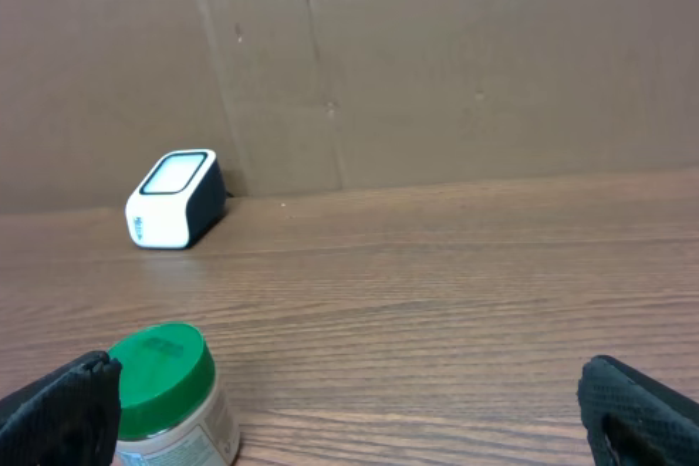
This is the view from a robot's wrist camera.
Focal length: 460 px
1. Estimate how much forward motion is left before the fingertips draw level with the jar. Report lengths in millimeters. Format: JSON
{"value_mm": 102}
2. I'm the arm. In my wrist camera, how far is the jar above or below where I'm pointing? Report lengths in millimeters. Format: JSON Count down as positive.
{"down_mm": 135}
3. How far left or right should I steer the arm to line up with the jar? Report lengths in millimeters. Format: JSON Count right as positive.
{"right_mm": -99}
